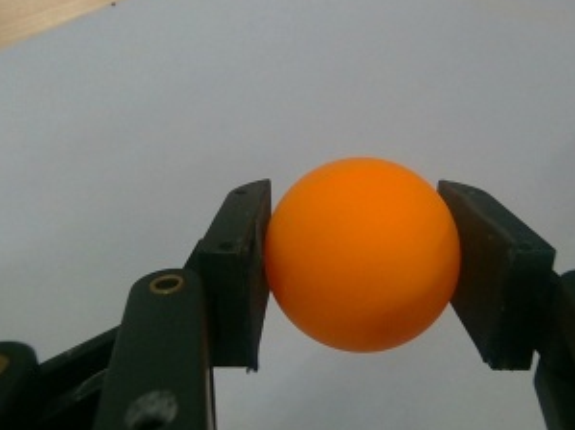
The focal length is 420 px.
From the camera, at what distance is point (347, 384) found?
8.03 inches

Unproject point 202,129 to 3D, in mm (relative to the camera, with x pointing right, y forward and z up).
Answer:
(-52, 261, 53)

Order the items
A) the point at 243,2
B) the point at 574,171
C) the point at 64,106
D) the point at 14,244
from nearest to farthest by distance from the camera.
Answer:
the point at 14,244 < the point at 64,106 < the point at 574,171 < the point at 243,2

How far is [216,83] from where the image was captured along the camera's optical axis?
27.8 centimetres

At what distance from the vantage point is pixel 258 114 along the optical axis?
270mm

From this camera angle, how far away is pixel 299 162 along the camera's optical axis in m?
0.258

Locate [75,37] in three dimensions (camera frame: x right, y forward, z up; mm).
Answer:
(-141, 282, 119)

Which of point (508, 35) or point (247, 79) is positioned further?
point (508, 35)

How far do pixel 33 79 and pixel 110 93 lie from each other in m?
0.047

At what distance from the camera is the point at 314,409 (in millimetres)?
198

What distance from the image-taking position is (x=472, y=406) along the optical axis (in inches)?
8.06

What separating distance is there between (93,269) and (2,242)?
4.8 centimetres

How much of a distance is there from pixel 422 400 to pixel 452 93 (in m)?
0.212

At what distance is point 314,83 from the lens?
287mm

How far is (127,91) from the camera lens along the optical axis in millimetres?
268

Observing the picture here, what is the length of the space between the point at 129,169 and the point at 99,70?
0.261 ft

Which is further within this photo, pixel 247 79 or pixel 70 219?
pixel 247 79
